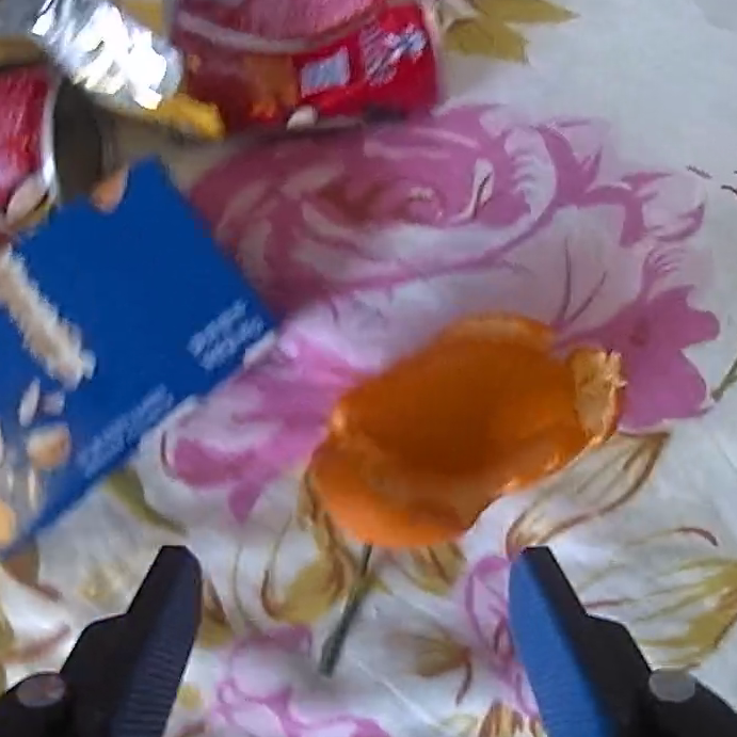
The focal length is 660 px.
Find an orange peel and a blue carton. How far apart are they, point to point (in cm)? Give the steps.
Orange peel: pixel (463, 436), depth ≈ 14.1 cm
Blue carton: pixel (74, 356), depth ≈ 14.1 cm
Difference across the image ≈ 9.0 cm
Depth difference = 14.1 − 14.1 = 0.0 cm
Distance = √(difference across the image² + depth difference²) = √(9.0² + 0.0²) = 9.0 cm
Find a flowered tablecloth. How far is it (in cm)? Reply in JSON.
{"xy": [596, 47], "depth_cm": 21.0}
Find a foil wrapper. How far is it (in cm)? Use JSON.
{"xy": [63, 26], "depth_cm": 15.1}
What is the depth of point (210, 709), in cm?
14.5
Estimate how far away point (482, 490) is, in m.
0.14
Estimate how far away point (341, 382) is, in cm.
16.9
